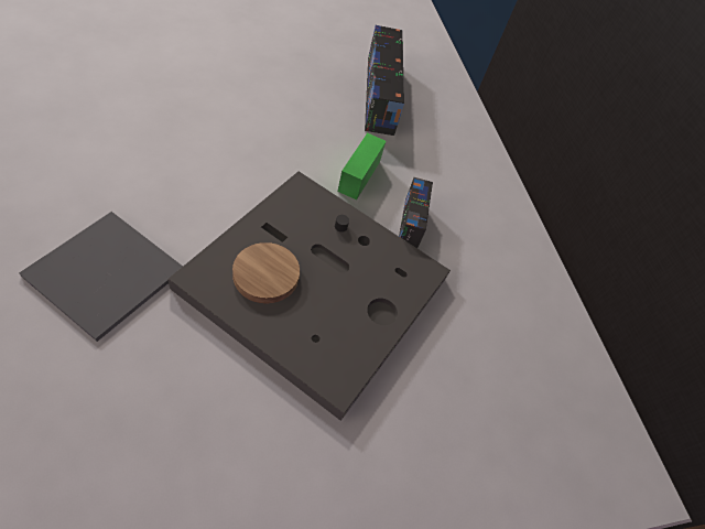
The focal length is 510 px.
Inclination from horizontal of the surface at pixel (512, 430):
0 deg
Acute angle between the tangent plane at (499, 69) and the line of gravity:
0 deg
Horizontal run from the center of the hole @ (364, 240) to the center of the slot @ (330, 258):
1.4 inches
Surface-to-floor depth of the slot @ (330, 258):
0.2 inches
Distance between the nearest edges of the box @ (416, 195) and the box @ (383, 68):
3.6 inches
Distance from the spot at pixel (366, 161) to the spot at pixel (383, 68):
5.1 inches
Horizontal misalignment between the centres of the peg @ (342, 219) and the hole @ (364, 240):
0.9 inches
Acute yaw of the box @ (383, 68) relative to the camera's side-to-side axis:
87 deg
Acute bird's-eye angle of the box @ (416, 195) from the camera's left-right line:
79 deg
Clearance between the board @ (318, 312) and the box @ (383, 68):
4.3 inches
